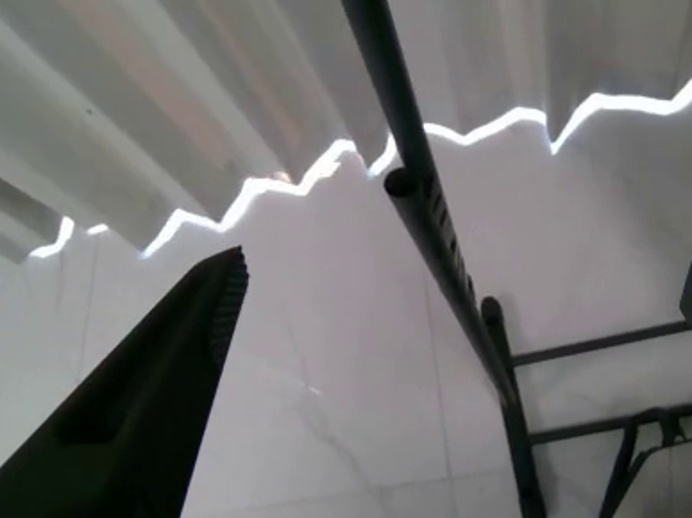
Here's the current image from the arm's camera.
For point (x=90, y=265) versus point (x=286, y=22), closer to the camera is point (x=286, y=22).
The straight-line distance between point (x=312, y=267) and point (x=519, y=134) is 50.9 cm.
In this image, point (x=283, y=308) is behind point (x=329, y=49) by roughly 18.5 cm.
